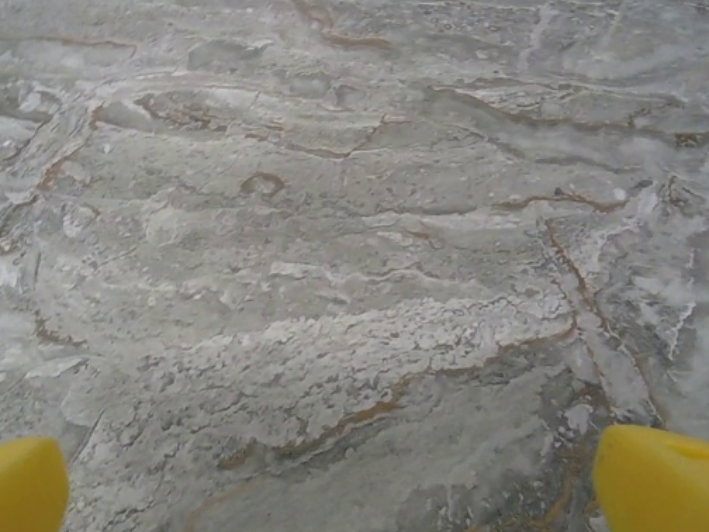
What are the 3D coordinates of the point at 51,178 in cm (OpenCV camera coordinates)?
(-10.7, -3.1, 18.7)

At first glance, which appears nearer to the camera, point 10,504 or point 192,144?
point 10,504

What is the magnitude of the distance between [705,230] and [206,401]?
170 mm

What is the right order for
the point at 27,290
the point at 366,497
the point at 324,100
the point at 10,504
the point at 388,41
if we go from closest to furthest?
the point at 10,504, the point at 366,497, the point at 27,290, the point at 324,100, the point at 388,41

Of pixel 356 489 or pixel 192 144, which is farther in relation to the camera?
pixel 192 144

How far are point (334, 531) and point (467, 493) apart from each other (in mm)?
34

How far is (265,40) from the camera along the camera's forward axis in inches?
9.33

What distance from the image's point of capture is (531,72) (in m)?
0.233

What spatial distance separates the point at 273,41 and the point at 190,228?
0.351 feet

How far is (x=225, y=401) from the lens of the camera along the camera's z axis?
14.6 centimetres

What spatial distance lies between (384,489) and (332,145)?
0.393 feet

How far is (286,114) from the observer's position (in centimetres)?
21.0

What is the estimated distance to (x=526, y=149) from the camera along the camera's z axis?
206 millimetres

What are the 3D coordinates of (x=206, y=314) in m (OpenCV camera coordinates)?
(-0.044, 0.014, 0.160)

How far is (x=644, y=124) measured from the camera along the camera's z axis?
0.217m

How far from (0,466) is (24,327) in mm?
90

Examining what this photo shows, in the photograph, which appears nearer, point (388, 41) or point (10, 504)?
point (10, 504)

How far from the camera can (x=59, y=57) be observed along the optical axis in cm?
22.5

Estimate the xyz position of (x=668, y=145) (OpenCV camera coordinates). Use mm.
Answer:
(118, -45, 211)

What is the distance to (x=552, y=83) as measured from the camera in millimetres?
229

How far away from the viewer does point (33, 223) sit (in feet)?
0.576

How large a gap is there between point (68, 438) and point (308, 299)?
7.4cm

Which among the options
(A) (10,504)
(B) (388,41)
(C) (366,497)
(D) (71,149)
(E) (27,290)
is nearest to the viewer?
(A) (10,504)
